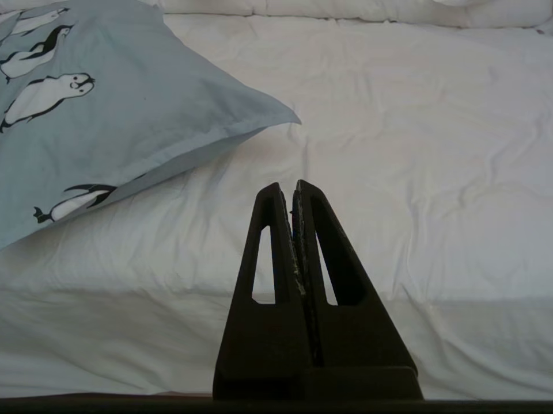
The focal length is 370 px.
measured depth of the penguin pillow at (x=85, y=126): 39.2 centimeters.
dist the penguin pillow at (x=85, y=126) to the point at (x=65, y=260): 15.8 centimeters.
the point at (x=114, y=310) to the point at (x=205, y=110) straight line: 26.5 centimeters.
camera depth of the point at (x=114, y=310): 44.1 centimeters.
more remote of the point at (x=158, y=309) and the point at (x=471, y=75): The point at (x=471, y=75).
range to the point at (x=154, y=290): 42.4 centimeters.
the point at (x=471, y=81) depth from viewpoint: 85.7 centimeters.
